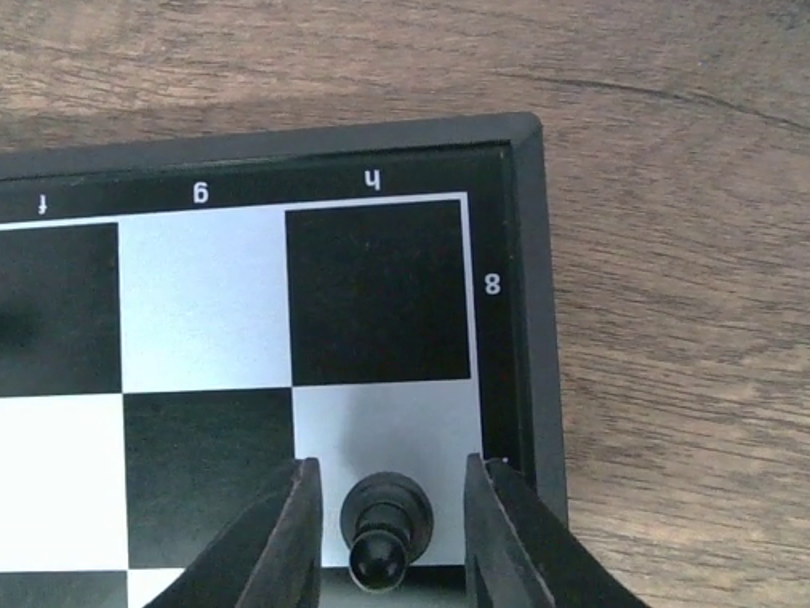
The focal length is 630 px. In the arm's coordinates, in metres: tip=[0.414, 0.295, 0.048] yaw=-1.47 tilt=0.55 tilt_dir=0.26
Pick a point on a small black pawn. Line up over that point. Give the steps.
Small black pawn: pixel (386, 511)
Spot straight below the gripper: (395, 485)
Offset right in the picture ≈ 0.000 m
Offset up in the picture ≈ -0.003 m
Picture right, in the arm's axes = (cos(yaw), sin(yaw)) = (cos(-1.47), sin(-1.47)) = (0.101, -0.995)
Picture up, in the arm's axes = (-sin(yaw), cos(yaw)) = (0.995, 0.101)
Move = offset right × picture right + offset up × picture up = 0.000 × (0.101, -0.995) + (-0.003) × (0.995, 0.101) = (-0.003, 0.000) m
New position = tip + move = (0.414, 0.295) + (-0.003, 0.000) = (0.411, 0.295) m
Distance to move = √((-0.003)² + 0.000²) = 0.003 m
Lined up before the move (within 0.02 m)? 0.003 < 0.02, so yes
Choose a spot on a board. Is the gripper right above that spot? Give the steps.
Board: pixel (165, 319)
Spot straight below the gripper: (395, 485)
Offset right in the picture ≈ -0.042 m
Offset up in the picture ≈ 0.027 m
Picture right, in the arm's axes = (cos(yaw), sin(yaw)) = (cos(-1.47), sin(-1.47)) = (0.101, -0.995)
Picture up, in the arm's axes = (-sin(yaw), cos(yaw)) = (0.995, 0.101)
Move = offset right × picture right + offset up × picture up = -0.042 × (0.101, -0.995) + 0.027 × (0.995, 0.101) = (0.023, 0.045) m
New position = tip + move = (0.414, 0.295) + (0.023, 0.045) = (0.437, 0.340) m
Distance to move = √(0.023² + 0.045²) = 0.051 m
Lined up (within 0.02 m)? 0.051 ≥ 0.02, so no
